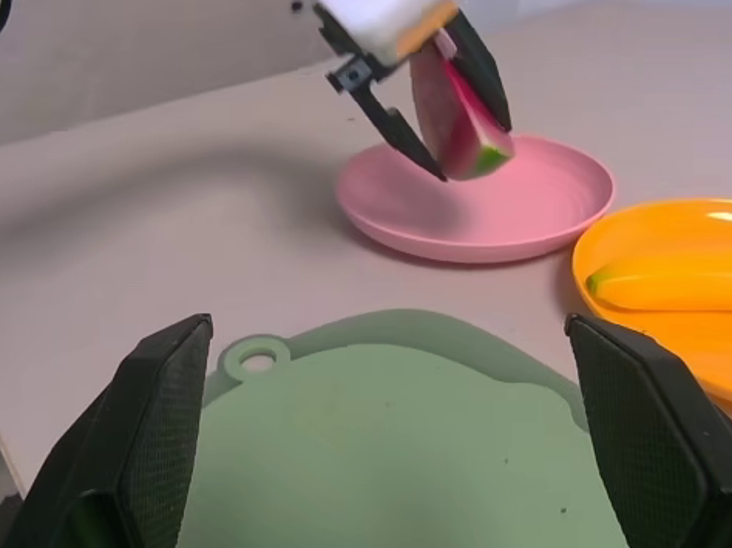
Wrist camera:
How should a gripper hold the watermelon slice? Gently, by its two sides
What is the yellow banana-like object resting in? It is resting in the orange dish.
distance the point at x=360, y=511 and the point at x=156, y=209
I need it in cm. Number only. 35.8
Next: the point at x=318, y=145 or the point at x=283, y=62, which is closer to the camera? point at x=318, y=145
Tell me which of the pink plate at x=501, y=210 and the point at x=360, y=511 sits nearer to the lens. point at x=360, y=511
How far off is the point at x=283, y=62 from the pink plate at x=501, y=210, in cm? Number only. 91.4
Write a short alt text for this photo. Robot gripper holding a toy fruit slice above a tabletop
